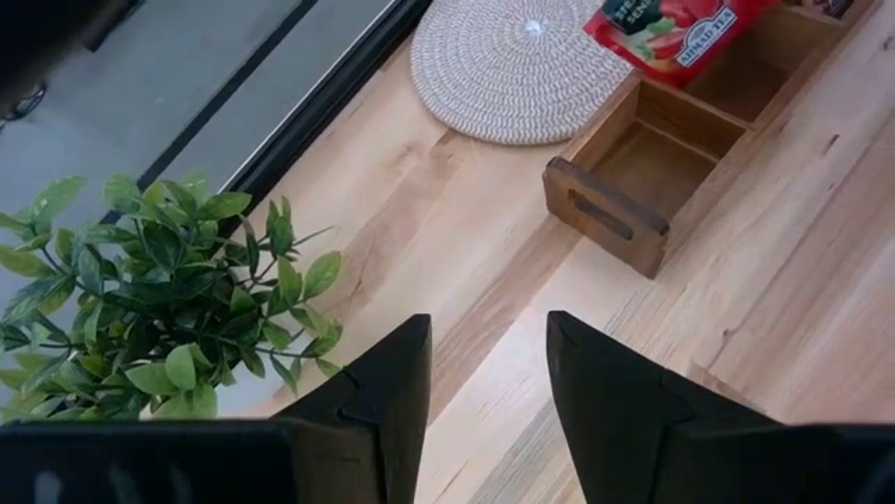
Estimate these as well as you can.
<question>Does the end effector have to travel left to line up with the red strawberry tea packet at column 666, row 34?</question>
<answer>No</answer>
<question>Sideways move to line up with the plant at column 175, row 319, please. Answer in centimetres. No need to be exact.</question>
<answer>Left by 14 centimetres</answer>
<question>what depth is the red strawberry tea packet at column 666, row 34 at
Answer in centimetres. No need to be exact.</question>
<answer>Approx. 24 centimetres</answer>
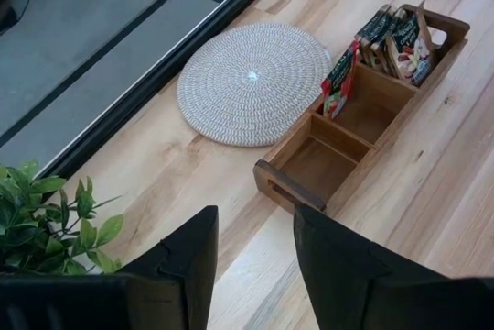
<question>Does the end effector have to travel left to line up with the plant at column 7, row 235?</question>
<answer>Yes</answer>
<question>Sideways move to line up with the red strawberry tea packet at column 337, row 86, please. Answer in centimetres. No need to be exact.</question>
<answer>Right by 9 centimetres</answer>
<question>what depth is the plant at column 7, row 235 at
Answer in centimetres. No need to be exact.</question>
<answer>Approx. 21 centimetres</answer>
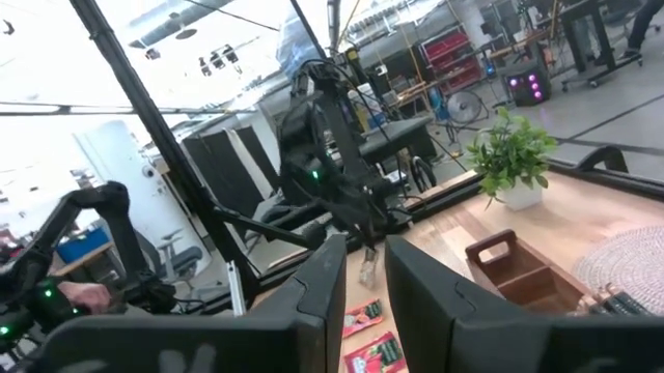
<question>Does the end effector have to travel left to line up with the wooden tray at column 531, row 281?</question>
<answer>No</answer>
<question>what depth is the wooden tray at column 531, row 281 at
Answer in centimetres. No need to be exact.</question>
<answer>Approx. 39 centimetres</answer>
